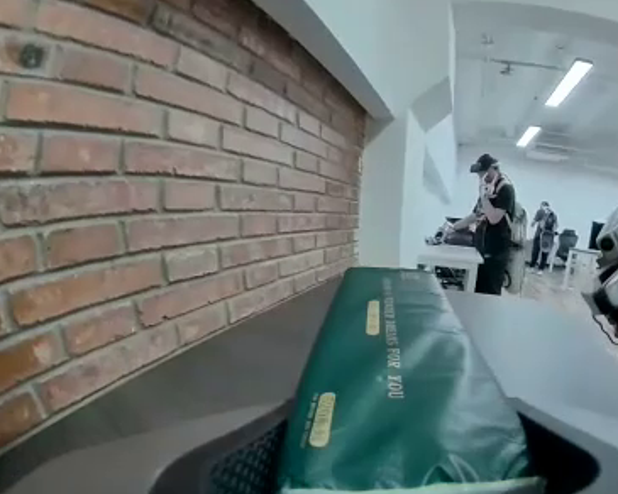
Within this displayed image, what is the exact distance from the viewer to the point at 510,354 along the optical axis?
0.331m

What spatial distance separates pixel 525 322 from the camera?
0.444 metres

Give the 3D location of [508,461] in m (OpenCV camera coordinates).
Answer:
(0.059, 0.070, 0.047)

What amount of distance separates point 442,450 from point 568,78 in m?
3.656

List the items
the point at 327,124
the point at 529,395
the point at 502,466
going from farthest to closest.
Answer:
the point at 327,124
the point at 529,395
the point at 502,466

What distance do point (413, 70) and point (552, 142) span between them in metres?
4.678

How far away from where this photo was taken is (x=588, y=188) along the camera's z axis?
2865 millimetres

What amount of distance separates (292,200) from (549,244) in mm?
4747

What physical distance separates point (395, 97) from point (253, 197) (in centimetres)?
72.5

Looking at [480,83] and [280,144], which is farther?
[480,83]

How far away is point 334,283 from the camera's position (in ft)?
2.772

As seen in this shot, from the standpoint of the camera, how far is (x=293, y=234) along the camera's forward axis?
72.3cm

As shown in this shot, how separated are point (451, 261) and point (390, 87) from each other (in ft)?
3.647

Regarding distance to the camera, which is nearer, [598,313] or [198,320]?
[598,313]

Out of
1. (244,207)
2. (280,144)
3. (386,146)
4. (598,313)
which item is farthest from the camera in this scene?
(386,146)

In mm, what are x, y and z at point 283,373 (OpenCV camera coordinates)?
(-46, 185, 367)

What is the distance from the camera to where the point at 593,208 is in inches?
110.61

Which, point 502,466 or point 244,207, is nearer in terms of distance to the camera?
point 502,466

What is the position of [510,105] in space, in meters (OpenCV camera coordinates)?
(2.814, -2.332, 2.876)

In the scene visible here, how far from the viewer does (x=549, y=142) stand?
3206 millimetres

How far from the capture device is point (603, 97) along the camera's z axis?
1.654 m

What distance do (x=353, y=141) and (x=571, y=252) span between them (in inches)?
179.68

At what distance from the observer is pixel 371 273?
0.160 metres
